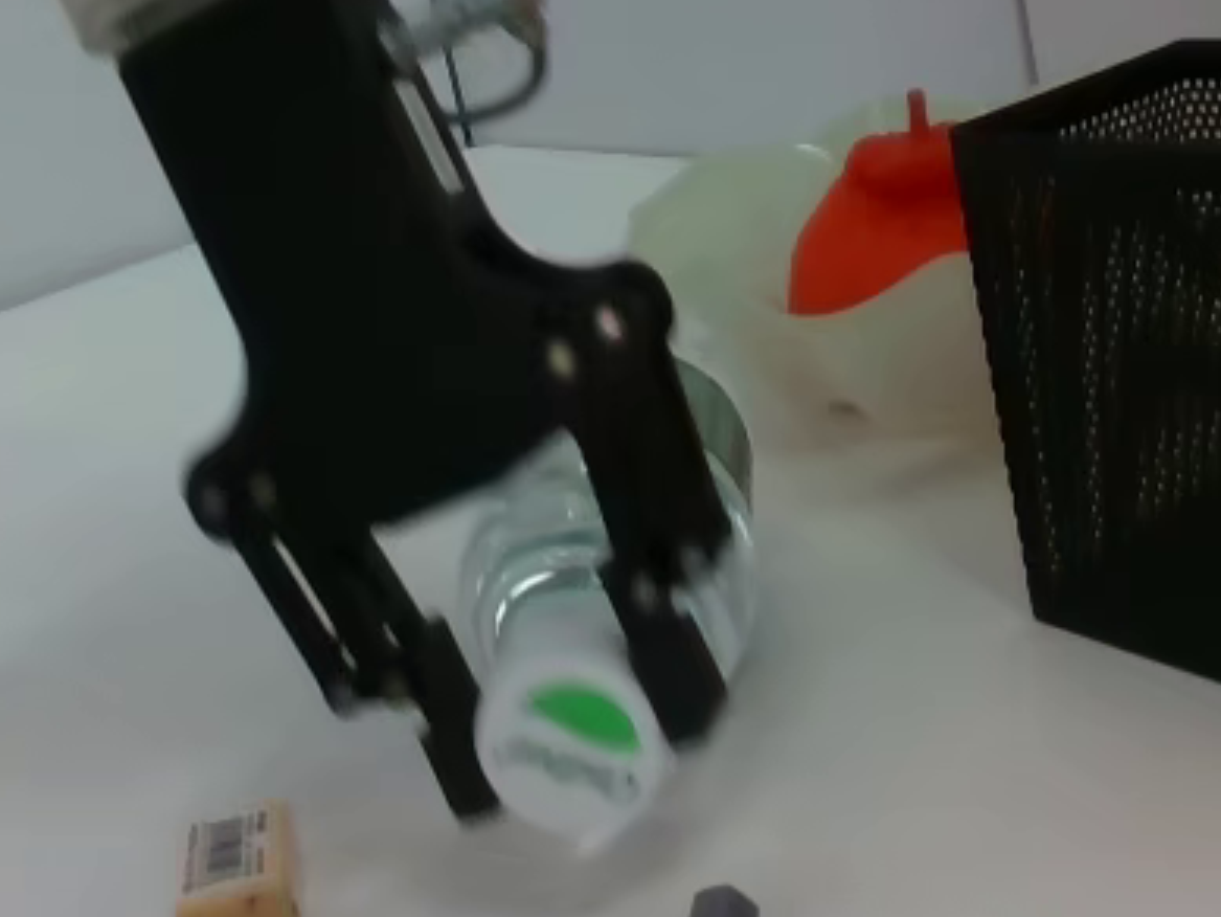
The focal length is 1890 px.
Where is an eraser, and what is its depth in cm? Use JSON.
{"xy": [233, 902], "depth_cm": 35.5}
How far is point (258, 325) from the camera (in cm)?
31.4
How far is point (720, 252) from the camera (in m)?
0.60
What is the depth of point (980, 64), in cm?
74.5
